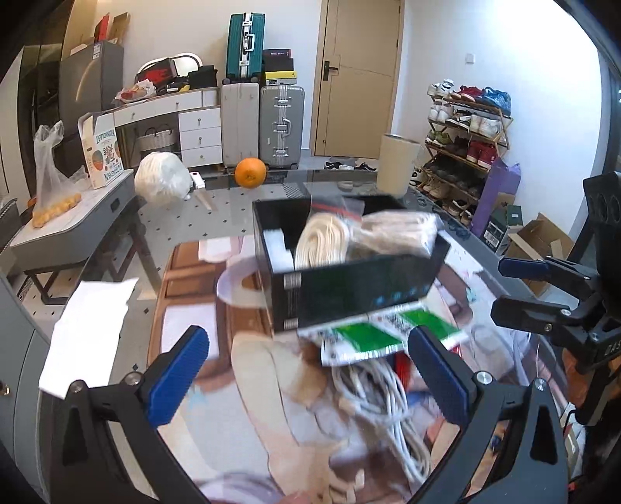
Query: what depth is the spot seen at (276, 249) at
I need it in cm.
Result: 24.8 cm
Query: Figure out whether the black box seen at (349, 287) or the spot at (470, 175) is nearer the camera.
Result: The black box seen at (349, 287)
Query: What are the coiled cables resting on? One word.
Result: Table
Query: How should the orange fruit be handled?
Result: Grip it gently around its middle so it doesn't roll or get bruised.
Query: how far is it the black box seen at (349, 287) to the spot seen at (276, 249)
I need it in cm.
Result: 9.3 cm
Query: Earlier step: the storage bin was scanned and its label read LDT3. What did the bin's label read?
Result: It read LDT3.
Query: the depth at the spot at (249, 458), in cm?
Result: 11.6 cm
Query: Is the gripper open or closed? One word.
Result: Open
